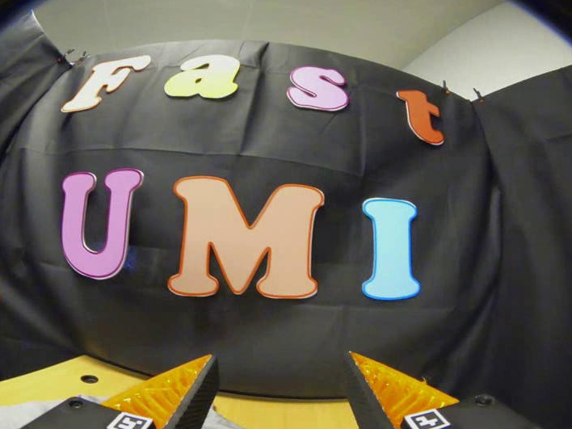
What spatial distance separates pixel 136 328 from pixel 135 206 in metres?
0.368

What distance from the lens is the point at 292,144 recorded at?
2.387ft

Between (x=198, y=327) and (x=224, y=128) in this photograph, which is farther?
(x=224, y=128)

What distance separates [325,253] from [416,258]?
275 millimetres

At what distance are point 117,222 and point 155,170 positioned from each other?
18.8 cm

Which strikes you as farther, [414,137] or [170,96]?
[414,137]

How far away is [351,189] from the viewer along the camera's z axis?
2.364ft

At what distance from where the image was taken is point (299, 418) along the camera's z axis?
0.436 meters

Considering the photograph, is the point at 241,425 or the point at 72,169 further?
the point at 72,169

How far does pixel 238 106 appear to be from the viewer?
737 millimetres

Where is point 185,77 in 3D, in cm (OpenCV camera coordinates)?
(-33.7, -55.4, 74.0)

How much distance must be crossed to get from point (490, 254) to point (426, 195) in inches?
13.51

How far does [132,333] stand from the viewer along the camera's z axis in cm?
53.6

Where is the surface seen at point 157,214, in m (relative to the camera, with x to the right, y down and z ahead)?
(-0.324, -0.008, 0.606)

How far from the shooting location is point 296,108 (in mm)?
776

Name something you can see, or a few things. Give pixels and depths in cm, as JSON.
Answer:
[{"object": "desk", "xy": [311, 426], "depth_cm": 39.6}]

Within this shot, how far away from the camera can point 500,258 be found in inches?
26.83

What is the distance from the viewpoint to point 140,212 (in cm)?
59.7
